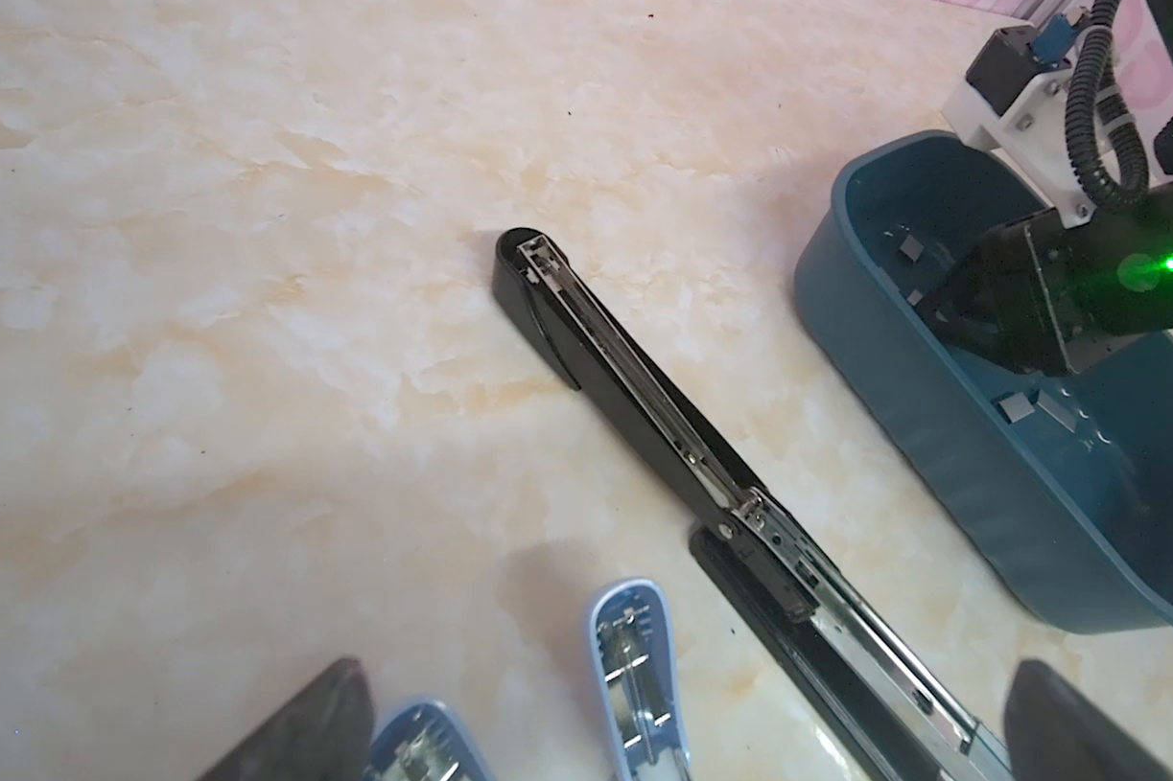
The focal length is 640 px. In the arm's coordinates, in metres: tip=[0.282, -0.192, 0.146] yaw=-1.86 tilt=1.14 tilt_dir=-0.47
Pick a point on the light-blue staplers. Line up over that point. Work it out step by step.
Light-blue staplers: pixel (641, 739)
Where the gripper would land: (507, 777)
Error right in the picture ≈ 0.036 m
Error up in the picture ≈ 0.009 m
Picture right, in the arm's axes = (cos(yaw), sin(yaw)) = (cos(-1.86), sin(-1.86)) = (-0.285, -0.958)
Picture up, in the arm's axes = (-sin(yaw), cos(yaw)) = (0.958, -0.285)
Move = error right × picture right + error up × picture up = 0.036 × (-0.285, -0.958) + 0.009 × (0.958, -0.285) = (-0.002, -0.037) m
Goal = tip + move = (0.282, -0.192) + (-0.002, -0.037) = (0.280, -0.229) m
Distance to move = √((-0.002)² + (-0.037)²) = 0.037 m
Lined up already (within 0.02 m)? 0.037 ≥ 0.02, so no
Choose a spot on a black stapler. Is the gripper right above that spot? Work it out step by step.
Black stapler: pixel (684, 451)
Where the gripper would land: (507, 777)
Error right in the picture ≈ 0.047 m
Error up in the picture ≈ 0.097 m
Picture right, in the arm's axes = (cos(yaw), sin(yaw)) = (cos(-1.86), sin(-1.86)) = (-0.285, -0.958)
Picture up, in the arm's axes = (-sin(yaw), cos(yaw)) = (0.958, -0.285)
Move = error right × picture right + error up × picture up = 0.047 × (-0.285, -0.958) + 0.097 × (0.958, -0.285) = (0.080, -0.073) m
Goal = tip + move = (0.282, -0.192) + (0.080, -0.073) = (0.362, -0.265) m
Distance to move = √(0.080² + (-0.073)²) = 0.108 m
Lined up (within 0.02 m)? 0.108 ≥ 0.02, so no
